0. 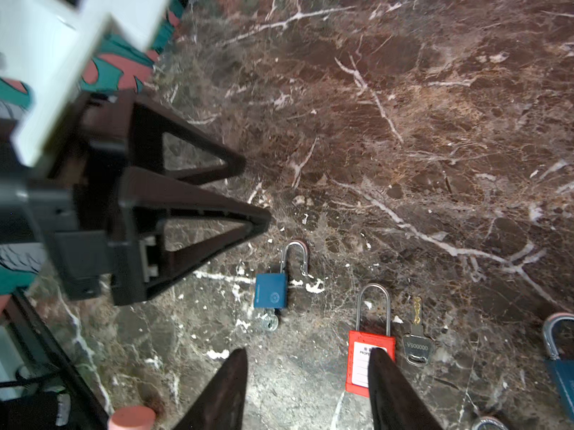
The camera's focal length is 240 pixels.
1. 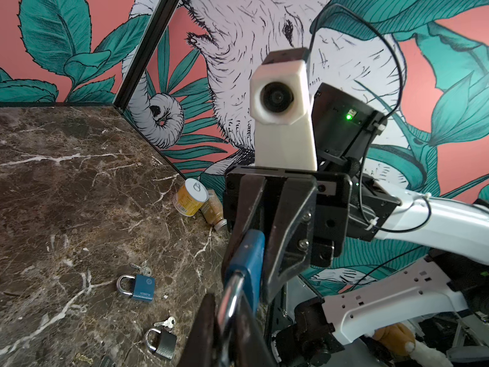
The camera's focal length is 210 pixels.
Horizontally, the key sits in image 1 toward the left.
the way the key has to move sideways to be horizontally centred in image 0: left.
